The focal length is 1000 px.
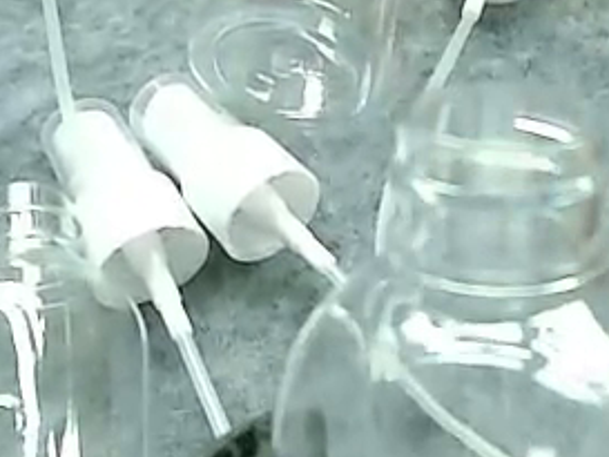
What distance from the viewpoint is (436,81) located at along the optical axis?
227 millimetres

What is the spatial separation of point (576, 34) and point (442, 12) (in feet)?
0.106

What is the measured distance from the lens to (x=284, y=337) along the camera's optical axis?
0.659 ft

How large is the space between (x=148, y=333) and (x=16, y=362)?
0.086 ft

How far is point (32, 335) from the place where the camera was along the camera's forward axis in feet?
0.691

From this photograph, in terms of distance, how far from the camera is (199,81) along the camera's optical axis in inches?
9.40

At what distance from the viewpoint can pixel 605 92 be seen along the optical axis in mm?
218

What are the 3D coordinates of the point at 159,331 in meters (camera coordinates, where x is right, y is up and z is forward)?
(-0.029, -0.021, 0.207)

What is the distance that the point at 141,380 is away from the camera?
202mm

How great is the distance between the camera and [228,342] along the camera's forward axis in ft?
0.665

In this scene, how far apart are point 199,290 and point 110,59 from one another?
69 millimetres

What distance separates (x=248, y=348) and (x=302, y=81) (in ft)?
0.220

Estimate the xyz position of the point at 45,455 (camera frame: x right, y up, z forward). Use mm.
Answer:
(-48, -43, 197)

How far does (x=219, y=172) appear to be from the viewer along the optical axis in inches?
7.90

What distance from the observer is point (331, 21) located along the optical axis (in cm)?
24.2

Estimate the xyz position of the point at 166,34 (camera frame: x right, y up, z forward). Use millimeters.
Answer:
(-33, 47, 249)

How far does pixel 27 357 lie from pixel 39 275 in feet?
0.057
